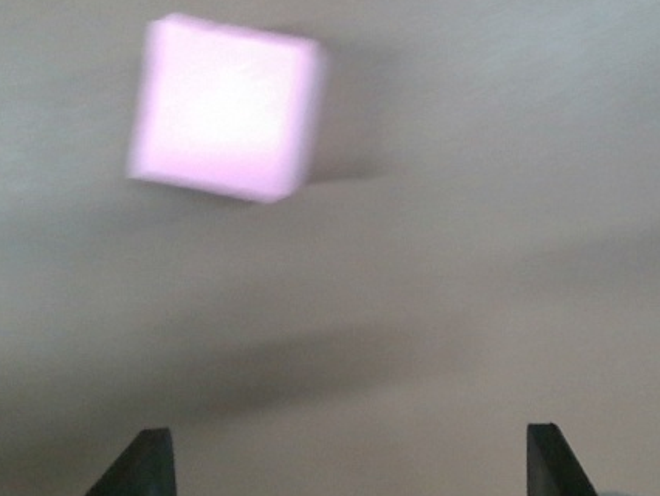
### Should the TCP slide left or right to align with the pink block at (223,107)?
Left.

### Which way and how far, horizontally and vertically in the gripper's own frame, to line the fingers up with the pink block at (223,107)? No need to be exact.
Left by 5 centimeters, then up by 9 centimeters.

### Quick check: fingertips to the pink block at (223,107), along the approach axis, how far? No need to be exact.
8 centimeters.

